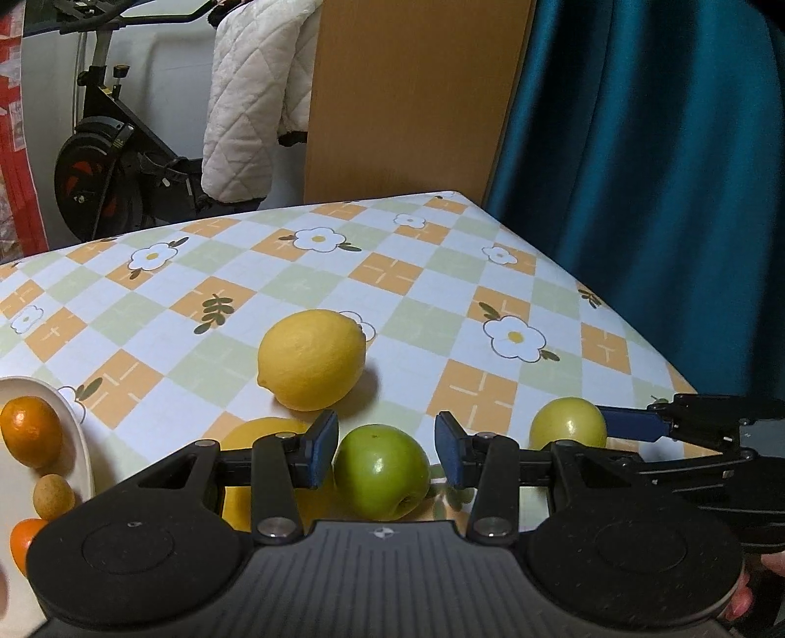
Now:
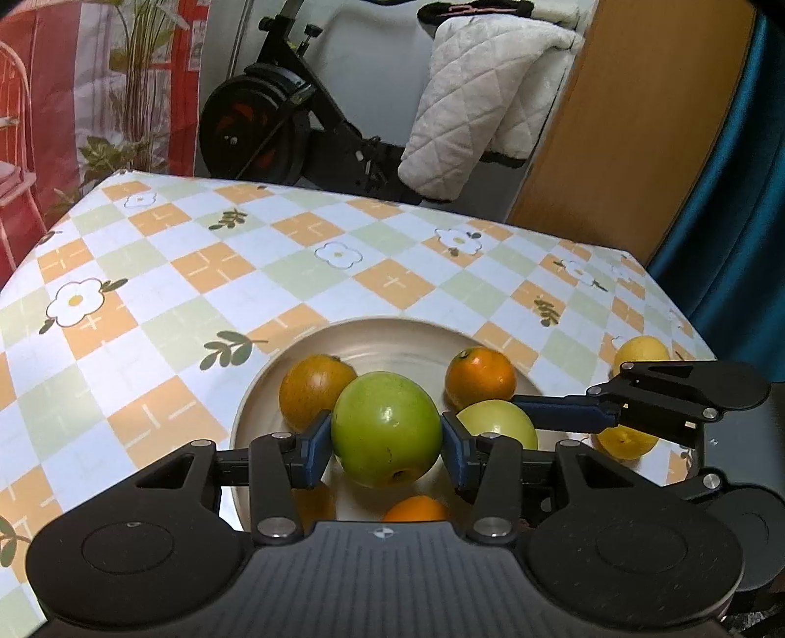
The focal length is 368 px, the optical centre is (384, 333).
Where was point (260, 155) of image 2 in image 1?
[105, 206]
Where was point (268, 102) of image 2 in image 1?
[98, 153]
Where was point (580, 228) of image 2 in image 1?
[383, 183]
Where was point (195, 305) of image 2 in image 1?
out of view
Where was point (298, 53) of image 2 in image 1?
[113, 97]
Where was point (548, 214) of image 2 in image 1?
[339, 179]
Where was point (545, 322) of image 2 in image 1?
[201, 329]
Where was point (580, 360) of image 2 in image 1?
[231, 371]
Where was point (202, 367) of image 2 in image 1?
out of view
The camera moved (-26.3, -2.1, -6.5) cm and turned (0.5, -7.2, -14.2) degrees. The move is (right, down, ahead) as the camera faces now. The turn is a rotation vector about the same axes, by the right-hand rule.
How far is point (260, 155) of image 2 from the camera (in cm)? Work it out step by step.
Match in image 1: (105, 206)
Lens distortion: too large to triangulate
Depth by eye ≈ 107.3 cm
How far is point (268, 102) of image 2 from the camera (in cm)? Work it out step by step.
Match in image 1: (98, 153)
Lens distortion: too large to triangulate
Depth by eye ≈ 93.8 cm
